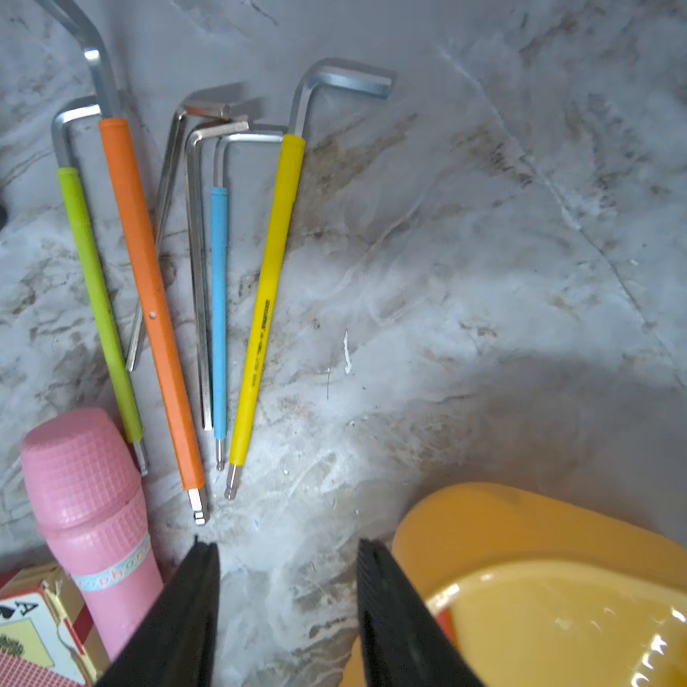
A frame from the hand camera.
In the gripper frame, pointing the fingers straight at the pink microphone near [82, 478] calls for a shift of 8.8 cm left and 3.2 cm down.
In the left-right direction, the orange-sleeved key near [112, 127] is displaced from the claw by 7.1 cm left.
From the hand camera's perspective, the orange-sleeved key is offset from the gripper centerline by 9.0 cm up.
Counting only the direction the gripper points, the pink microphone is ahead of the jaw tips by 5.7 cm.
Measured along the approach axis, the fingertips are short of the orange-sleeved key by 10.7 cm.
